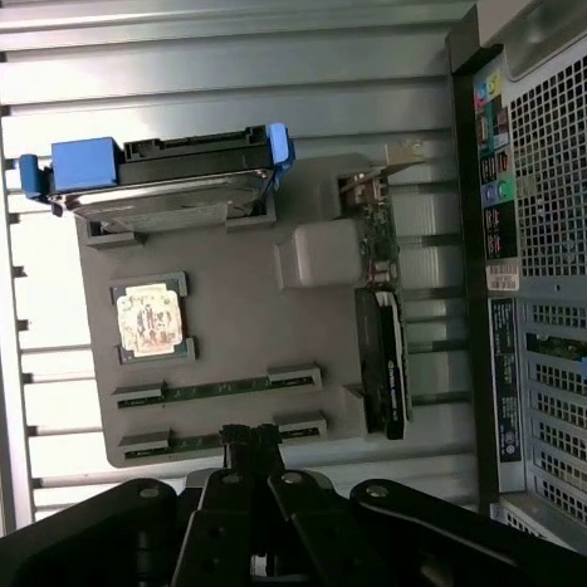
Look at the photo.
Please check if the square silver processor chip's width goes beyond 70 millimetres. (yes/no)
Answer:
no
